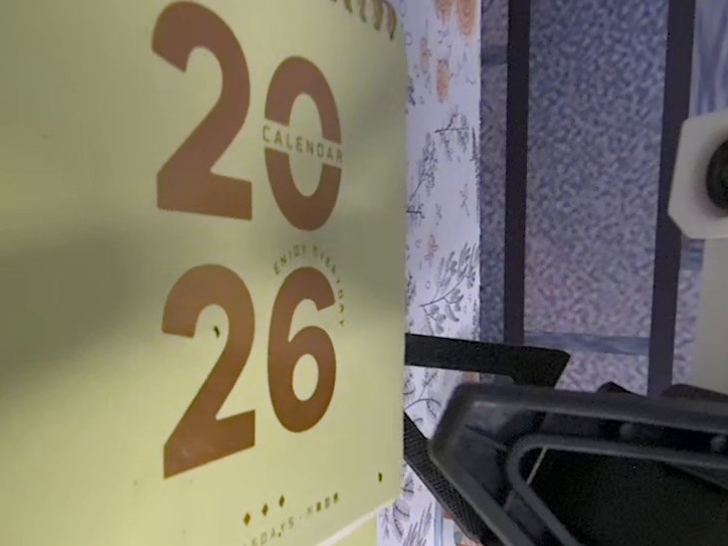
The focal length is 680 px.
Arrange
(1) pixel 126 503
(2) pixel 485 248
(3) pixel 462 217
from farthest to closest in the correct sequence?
(2) pixel 485 248 → (3) pixel 462 217 → (1) pixel 126 503

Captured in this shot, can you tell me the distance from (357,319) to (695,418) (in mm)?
85

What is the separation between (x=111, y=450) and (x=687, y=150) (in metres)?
0.177

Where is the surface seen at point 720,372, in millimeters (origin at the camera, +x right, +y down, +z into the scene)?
(97, 27, 208)

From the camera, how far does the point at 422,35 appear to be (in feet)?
0.979

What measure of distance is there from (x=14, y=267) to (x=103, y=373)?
2.3 cm

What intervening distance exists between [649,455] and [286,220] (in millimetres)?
86

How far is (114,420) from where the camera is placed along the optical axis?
0.337 ft

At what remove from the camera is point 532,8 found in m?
0.452

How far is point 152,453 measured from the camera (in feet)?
0.364

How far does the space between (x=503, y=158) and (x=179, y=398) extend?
1.266ft

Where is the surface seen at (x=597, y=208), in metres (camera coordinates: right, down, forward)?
(0.138, -0.034, 0.452)

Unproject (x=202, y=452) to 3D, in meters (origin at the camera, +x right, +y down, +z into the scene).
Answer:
(-0.031, 0.033, 0.125)

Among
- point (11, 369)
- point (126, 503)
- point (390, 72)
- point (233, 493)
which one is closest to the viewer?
point (11, 369)

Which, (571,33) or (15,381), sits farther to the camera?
(571,33)

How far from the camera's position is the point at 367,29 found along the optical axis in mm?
203

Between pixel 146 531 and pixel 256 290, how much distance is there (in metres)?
0.053

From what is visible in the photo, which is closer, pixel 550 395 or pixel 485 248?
pixel 550 395

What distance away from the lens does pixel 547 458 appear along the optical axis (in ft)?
0.522

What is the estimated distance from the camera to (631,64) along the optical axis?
1.429 feet

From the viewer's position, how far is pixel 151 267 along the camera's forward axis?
0.111 meters

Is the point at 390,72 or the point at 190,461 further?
the point at 390,72

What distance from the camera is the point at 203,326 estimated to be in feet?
0.409
